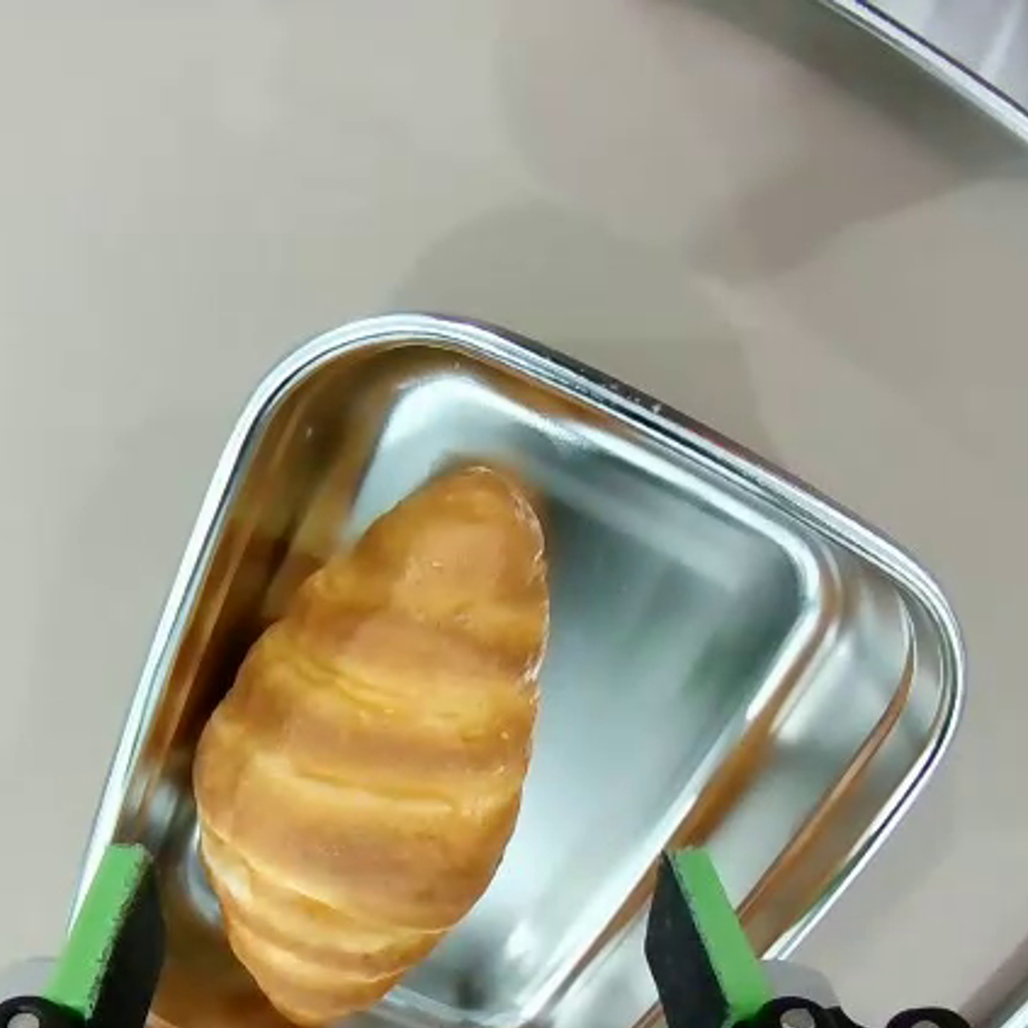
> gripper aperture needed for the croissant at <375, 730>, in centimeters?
6.3 cm
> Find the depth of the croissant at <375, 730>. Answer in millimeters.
163 mm
